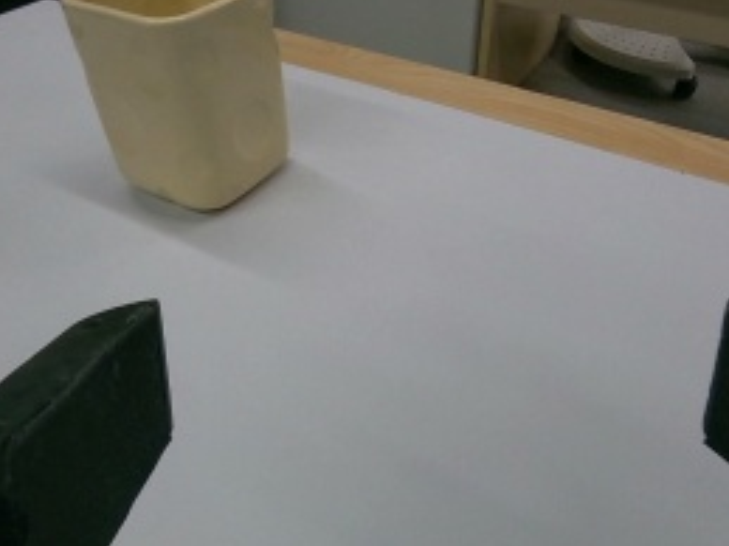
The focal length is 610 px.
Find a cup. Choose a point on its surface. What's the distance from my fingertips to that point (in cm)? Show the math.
Where the fingertips would meet: at (429, 333), depth ~ 11.2 cm
Cup: at (178, 83), depth ~ 27.9 cm
Forward = object depth - fingertip depth = 27.9 - 11.2 = 16.7 cm
Right of the fingertips ~ -10.1 cm
Down from the fingertips ~ -10.2 cm
Straight-line distance = sqrt(forward**2 + right**2 + down**2) = sqrt(16.7**2 + (-10.1)**2 + (-10.2)**2) = 22.0 cm
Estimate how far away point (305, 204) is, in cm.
34.7
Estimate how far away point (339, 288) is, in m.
0.297
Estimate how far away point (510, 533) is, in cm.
20.7
